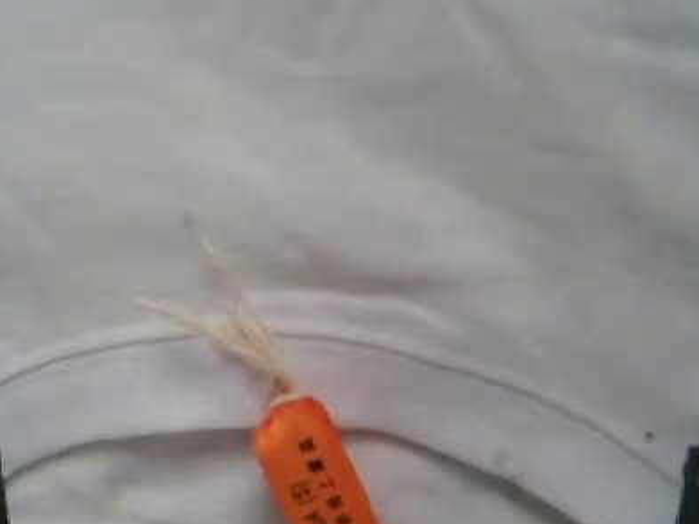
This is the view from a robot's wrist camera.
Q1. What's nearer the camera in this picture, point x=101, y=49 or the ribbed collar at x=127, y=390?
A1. Point x=101, y=49 is nearer.

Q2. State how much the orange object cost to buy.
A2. I can't tell the price of the orange object from a photo.

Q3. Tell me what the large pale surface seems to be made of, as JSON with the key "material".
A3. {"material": "fabric"}

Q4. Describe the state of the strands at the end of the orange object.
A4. Loose and splayed out

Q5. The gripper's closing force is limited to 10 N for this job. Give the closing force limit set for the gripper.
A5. 10 N

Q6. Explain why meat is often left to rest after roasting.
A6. Resting lets the juices redistribute and thicken, so less is lost when the meat is cut.

